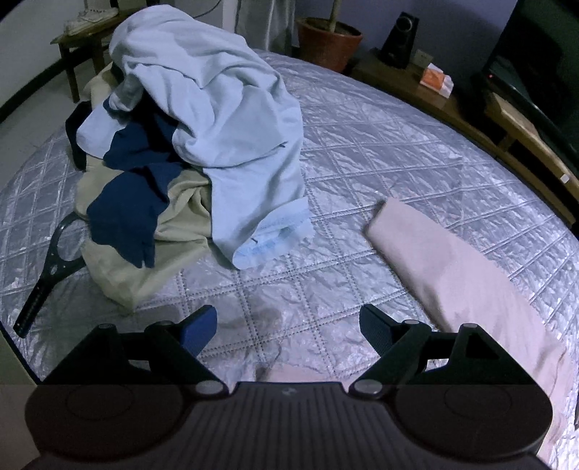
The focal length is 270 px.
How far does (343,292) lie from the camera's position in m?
0.247

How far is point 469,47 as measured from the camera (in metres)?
0.743

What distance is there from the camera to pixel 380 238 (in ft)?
0.924

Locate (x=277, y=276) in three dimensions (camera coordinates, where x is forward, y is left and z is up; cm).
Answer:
(24.6, 1.0, -2.9)

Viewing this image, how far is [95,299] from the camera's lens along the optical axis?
0.676 ft

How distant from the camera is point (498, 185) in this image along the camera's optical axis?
1.234 feet

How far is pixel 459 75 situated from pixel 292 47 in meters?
0.783

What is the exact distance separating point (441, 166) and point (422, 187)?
3.05 inches

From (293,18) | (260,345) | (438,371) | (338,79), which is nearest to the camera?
(438,371)

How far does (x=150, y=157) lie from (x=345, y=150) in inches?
9.53

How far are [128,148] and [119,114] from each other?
0.060m

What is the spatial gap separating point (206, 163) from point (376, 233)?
191mm

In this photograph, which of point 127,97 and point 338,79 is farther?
point 338,79

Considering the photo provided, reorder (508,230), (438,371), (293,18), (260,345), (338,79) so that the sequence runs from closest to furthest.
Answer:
(438,371), (260,345), (508,230), (338,79), (293,18)

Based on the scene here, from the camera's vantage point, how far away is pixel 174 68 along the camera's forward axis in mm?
218

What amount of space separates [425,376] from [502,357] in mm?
33

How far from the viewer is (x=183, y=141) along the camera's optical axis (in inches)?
9.04

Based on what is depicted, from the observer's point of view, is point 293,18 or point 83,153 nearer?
point 83,153

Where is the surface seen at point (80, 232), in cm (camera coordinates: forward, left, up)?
(23.1, 22.6, 1.4)

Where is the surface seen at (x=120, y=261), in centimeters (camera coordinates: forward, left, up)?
(21.5, 15.5, -1.5)

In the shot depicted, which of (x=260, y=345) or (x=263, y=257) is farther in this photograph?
(x=263, y=257)

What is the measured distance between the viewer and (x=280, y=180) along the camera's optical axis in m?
0.273

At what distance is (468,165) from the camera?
382 millimetres
